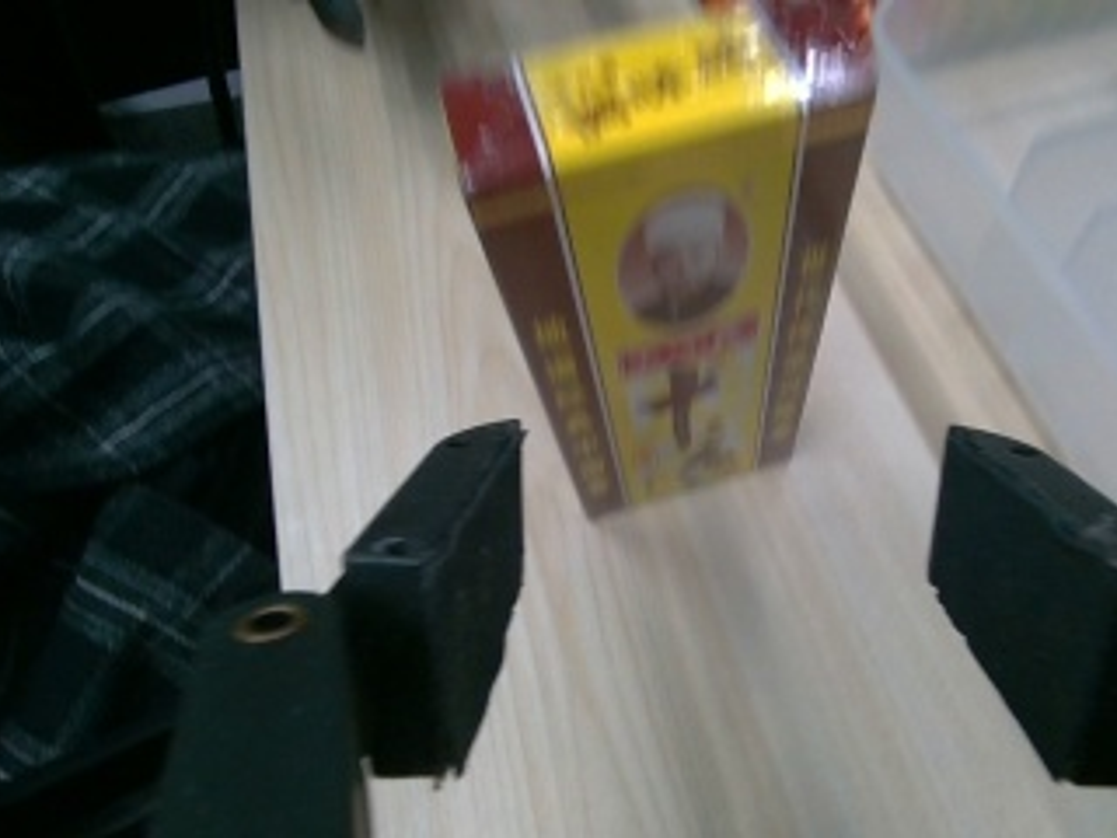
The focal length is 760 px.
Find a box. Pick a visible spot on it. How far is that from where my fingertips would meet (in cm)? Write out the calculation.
Where the fingertips would meet: at (715, 463), depth ~ 11.2 cm
Box: at (657, 141), depth ~ 10.3 cm
Ahead = object depth - fingertip depth = 10.3 - 11.2 = -0.9 cm
Right of the fingertips ~ -0.8 cm
Down from the fingertips ~ -4.4 cm
Distance = sqrt(ahead**2 + right**2 + down**2) = sqrt((-0.9)**2 + (-0.8)**2 + (-4.4)**2) = 4.6 cm
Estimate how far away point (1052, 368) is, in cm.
18.9
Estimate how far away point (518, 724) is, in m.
0.180
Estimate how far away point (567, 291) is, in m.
0.123
